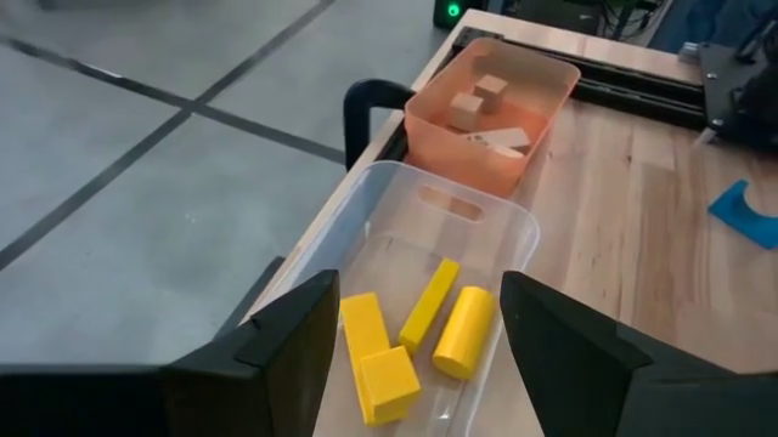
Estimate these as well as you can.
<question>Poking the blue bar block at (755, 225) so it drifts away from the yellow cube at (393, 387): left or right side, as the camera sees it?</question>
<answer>left</answer>
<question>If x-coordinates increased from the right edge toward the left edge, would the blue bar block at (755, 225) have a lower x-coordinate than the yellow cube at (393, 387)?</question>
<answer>yes</answer>
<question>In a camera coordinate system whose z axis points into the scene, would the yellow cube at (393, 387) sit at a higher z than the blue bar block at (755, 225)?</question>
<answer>no</answer>
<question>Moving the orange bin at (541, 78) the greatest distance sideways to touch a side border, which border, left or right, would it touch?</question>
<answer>left</answer>
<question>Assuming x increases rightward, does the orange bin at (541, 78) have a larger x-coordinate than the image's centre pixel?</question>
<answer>yes</answer>
